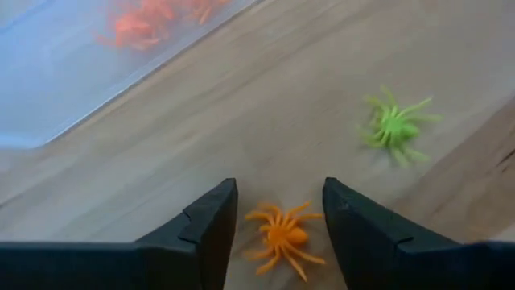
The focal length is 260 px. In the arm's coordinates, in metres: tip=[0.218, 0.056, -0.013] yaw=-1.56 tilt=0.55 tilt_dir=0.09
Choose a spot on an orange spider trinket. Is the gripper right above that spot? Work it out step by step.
Orange spider trinket: pixel (281, 237)
Where the gripper would land: (283, 193)
Error right in the image ≈ -0.001 m
Error up in the image ≈ -0.019 m
Image right, in the arm's axes = (cos(yaw), sin(yaw)) = (cos(-1.56), sin(-1.56)) = (0.011, -1.000)
Image up, in the arm's axes = (-sin(yaw), cos(yaw)) = (1.000, 0.011)
Move = error right × image right + error up × image up = -0.001 × (0.011, -1.000) + (-0.019) × (1.000, 0.011) = (-0.019, 0.001) m
Target = tip + move = (0.218, 0.056) + (-0.019, 0.001) = (0.199, 0.057) m
Length of the move = √((-0.019)² + 0.001²) = 0.019 m
Lined up (within 0.02 m)? 0.019 < 0.02, so yes
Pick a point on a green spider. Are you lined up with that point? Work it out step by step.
Green spider: pixel (395, 127)
Where the gripper would land: (283, 193)
Error right in the image ≈ 0.049 m
Error up in the image ≈ 0.027 m
Image right, in the arm's axes = (cos(yaw), sin(yaw)) = (cos(-1.56), sin(-1.56)) = (0.011, -1.000)
Image up, in the arm's axes = (-sin(yaw), cos(yaw)) = (1.000, 0.011)
Move = error right × image right + error up × image up = 0.049 × (0.011, -1.000) + 0.027 × (1.000, 0.011) = (0.028, -0.049) m
Target = tip + move = (0.218, 0.056) + (0.028, -0.049) = (0.246, 0.007) m
Length of the move = √(0.028² + (-0.049)²) = 0.056 m
Lined up (within 0.02 m)? 0.056 ≥ 0.02, so no
